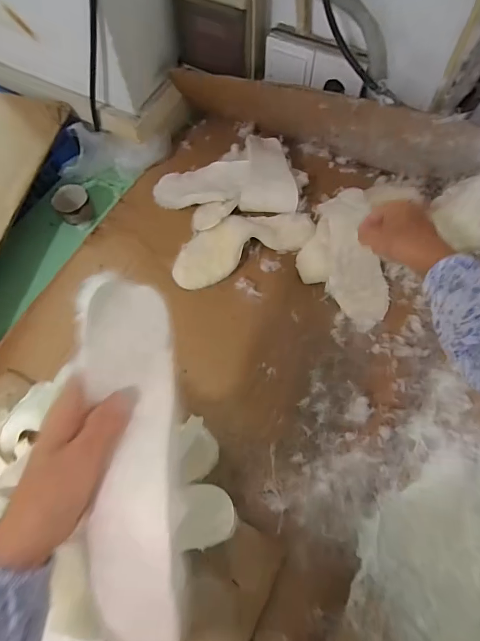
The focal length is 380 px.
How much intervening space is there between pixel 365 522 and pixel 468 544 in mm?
118

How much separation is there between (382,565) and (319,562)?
7.6cm

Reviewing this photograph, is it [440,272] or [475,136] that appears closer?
[440,272]

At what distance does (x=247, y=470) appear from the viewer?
0.496m

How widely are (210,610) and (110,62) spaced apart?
2.517 feet

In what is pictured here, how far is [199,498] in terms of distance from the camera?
1.431 ft

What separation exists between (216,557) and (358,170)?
2.279 ft

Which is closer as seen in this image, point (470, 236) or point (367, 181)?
point (470, 236)

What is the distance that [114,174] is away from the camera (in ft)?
2.381

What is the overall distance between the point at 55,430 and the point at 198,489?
0.230 m

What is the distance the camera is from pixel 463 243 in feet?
1.848

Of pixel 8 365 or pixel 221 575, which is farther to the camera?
pixel 8 365

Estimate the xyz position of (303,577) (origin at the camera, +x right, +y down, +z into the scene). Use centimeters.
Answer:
(7.6, 30.6, 44.8)

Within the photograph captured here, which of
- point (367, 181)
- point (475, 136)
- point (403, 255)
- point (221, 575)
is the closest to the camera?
point (403, 255)

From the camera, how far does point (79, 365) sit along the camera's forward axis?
0.276m

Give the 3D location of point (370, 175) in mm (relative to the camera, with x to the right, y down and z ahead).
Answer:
(248, -276, 716)

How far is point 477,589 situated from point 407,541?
0.274ft

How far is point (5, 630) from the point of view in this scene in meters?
0.219

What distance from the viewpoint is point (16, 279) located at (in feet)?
2.286

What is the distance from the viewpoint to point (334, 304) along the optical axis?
1.908 feet

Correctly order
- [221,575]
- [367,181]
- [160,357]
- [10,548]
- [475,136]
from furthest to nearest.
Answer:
[367,181]
[475,136]
[221,575]
[160,357]
[10,548]

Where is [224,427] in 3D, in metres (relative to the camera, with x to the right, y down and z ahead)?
(-0.021, 0.146, 0.514)

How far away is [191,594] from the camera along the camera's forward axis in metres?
0.438
